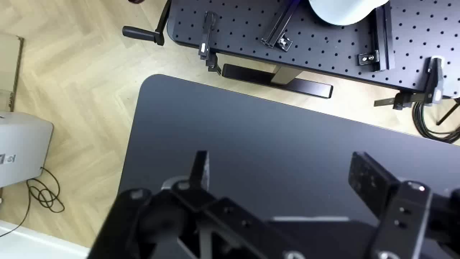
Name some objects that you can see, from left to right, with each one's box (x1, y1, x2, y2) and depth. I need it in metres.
black cable: [0, 167, 65, 237]; 1.581 m
beige panel: [0, 34, 22, 111]; 1.500 m
white box: [0, 112, 53, 187]; 1.367 m
black perforated table: [119, 75, 460, 224]; 0.723 m
black perforated table: [168, 0, 460, 96]; 0.574 m
black clamp: [198, 11, 221, 75]; 0.713 m
black clamp: [261, 0, 300, 52]; 0.584 m
black clamp: [358, 1, 395, 71]; 0.560 m
black clamp: [374, 56, 443, 110]; 0.554 m
black cable: [412, 102, 460, 144]; 1.384 m

